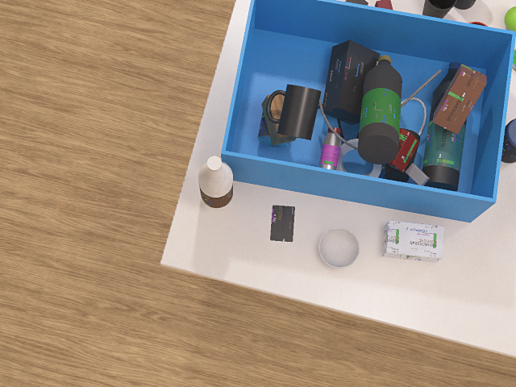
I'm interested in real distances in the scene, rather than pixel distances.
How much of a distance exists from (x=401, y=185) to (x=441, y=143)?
22.4 cm

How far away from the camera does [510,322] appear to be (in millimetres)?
2117

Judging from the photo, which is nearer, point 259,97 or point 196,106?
point 259,97

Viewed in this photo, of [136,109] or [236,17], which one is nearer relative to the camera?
[236,17]

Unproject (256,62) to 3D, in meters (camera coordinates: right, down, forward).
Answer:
(-0.003, -0.323, 2.246)

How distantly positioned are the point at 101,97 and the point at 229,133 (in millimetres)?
1290

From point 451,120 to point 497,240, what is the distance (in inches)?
12.75

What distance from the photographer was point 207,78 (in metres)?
3.21

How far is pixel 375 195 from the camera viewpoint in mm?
2078

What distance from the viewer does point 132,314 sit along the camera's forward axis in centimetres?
301.1

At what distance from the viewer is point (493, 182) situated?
1.98 meters

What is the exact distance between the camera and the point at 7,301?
3011 mm

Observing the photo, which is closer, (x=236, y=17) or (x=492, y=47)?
(x=492, y=47)

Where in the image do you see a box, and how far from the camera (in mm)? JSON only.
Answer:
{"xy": [459, 98], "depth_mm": 2032}

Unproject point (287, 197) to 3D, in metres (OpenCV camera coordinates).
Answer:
(0.070, 0.011, 2.173)

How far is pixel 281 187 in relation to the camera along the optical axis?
7.086 ft

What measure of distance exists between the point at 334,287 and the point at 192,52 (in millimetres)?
1377

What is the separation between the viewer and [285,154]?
219.4 cm
